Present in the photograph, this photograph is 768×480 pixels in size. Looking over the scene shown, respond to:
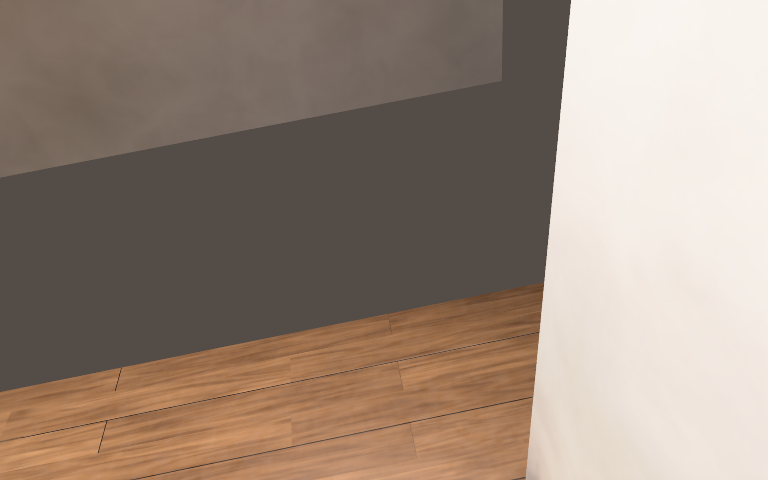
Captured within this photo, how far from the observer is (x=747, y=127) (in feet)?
1.393

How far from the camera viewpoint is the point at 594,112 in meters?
0.681

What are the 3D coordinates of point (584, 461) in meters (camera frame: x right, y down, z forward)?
(0.377, 0.417, 1.002)

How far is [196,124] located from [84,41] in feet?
2.688

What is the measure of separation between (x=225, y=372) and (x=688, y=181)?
2.086 meters

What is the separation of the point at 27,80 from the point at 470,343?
10.663 feet

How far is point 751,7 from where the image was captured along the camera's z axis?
397 mm

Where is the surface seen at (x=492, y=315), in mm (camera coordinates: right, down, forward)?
(468, 325, 2294)

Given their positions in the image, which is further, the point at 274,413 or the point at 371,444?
the point at 274,413

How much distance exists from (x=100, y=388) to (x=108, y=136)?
211.6 cm

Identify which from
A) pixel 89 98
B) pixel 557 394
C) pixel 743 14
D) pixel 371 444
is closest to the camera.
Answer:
pixel 743 14

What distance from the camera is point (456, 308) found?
235.0 cm

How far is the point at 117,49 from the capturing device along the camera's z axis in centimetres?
337.1

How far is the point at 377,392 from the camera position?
2086 mm

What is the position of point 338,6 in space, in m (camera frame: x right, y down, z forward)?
(-0.291, -1.491, 3.398)

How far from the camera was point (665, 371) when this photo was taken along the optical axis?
632 mm

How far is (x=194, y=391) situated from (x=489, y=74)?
9.530 feet

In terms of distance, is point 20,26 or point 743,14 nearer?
point 743,14

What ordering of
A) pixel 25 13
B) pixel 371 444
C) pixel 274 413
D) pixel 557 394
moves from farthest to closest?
pixel 25 13
pixel 274 413
pixel 371 444
pixel 557 394

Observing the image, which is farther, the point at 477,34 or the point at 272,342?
the point at 477,34

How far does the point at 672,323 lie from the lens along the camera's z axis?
23.42 inches

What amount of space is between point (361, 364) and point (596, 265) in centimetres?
155.5

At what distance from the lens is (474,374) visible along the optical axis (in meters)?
2.088
